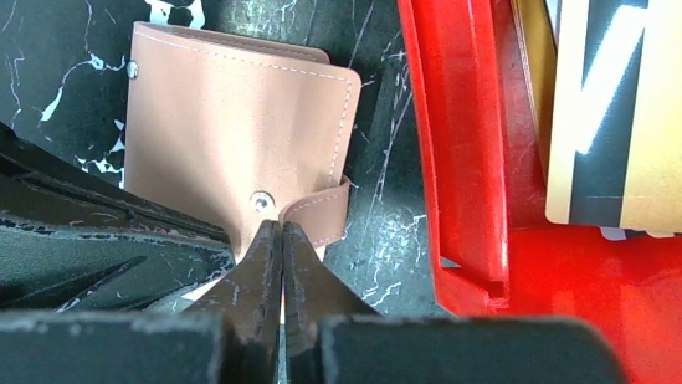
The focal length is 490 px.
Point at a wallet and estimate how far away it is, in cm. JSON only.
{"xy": [241, 121], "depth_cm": 16.3}
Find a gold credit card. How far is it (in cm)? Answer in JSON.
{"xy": [616, 117], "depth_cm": 12.8}
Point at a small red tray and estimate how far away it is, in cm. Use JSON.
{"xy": [492, 136], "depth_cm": 11.9}
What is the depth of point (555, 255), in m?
0.149
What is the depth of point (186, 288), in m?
0.173
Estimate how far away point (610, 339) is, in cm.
11.1
